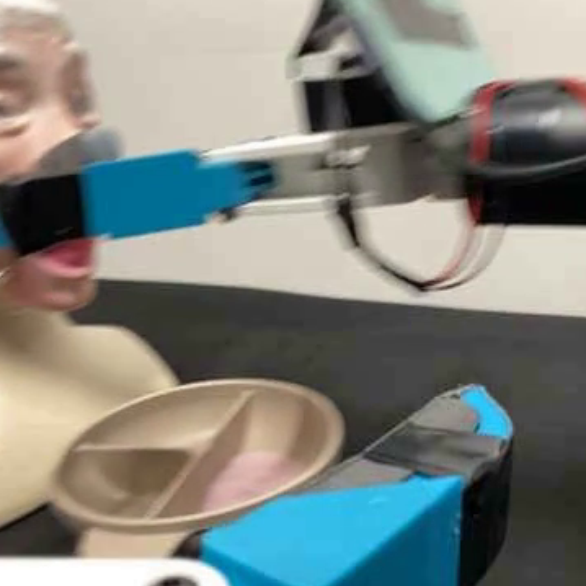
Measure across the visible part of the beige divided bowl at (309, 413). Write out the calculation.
Actual size ≈ 17.2 cm
Edge pixels: (65, 519), (320, 394)
Size in the image = √((320 − 65)² + (519 − 394)²) = 284 px
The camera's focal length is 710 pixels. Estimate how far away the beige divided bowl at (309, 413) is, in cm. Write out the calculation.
Distance from the camera = focal length × actual size ÷ size in the image = 710 × 17.2 ÷ 284 = 43.0 cm
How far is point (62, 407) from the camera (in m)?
0.489
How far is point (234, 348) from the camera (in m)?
0.677
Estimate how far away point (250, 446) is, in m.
0.492
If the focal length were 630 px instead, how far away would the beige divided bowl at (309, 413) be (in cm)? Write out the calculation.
Distance from the camera = focal length × actual size ÷ size in the image = 630 × 17.2 ÷ 284 = 38.2 cm
